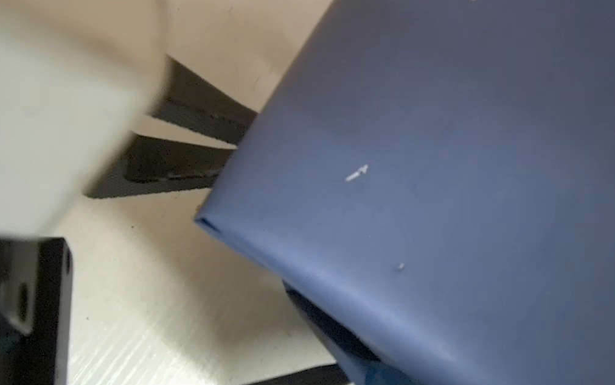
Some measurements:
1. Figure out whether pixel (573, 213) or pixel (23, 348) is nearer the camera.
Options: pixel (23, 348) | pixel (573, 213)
pixel (573, 213)
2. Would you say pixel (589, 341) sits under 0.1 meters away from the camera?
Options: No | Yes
Yes
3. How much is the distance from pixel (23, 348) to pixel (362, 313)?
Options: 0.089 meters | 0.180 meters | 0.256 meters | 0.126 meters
0.089 meters
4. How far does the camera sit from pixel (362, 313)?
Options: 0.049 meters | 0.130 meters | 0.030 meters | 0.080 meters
0.080 meters
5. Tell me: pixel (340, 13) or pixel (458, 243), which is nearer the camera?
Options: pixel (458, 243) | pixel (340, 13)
pixel (458, 243)
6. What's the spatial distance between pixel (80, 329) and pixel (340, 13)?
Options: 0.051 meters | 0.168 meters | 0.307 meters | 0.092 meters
0.168 meters
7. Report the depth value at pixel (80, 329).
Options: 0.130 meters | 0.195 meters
0.195 meters
